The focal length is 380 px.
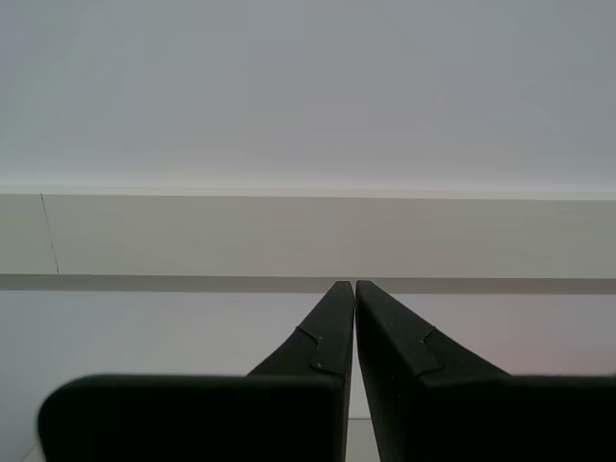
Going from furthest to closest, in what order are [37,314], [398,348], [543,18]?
[37,314] → [543,18] → [398,348]

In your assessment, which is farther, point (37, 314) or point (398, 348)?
point (37, 314)

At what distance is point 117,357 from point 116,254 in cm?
21.4

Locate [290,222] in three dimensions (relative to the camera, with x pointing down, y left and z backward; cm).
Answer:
(-1.3, 3.8, -53.1)

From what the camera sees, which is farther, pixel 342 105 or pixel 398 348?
pixel 342 105

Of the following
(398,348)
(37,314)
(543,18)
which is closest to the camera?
(398,348)

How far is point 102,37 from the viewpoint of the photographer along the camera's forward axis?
0.469m

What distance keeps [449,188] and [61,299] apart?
0.637 m

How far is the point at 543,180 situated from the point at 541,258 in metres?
0.114

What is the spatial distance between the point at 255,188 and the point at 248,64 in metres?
0.163

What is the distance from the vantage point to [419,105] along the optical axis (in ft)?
1.643

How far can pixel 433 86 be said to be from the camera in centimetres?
49.2

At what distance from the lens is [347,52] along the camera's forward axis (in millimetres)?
479

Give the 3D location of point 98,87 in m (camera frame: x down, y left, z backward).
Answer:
(-0.191, 0.288, -0.489)

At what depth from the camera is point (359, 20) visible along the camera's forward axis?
46.6 cm

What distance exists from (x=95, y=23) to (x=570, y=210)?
0.675m

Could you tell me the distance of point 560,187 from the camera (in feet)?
1.764

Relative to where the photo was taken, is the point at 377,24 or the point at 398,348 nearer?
the point at 398,348

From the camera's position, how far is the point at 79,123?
1.651 ft

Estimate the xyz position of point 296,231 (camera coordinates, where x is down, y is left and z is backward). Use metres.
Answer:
(-0.001, 0.029, -0.535)

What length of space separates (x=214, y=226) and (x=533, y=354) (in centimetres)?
56.2

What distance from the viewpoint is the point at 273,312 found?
620 mm

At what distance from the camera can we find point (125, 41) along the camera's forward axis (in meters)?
0.472
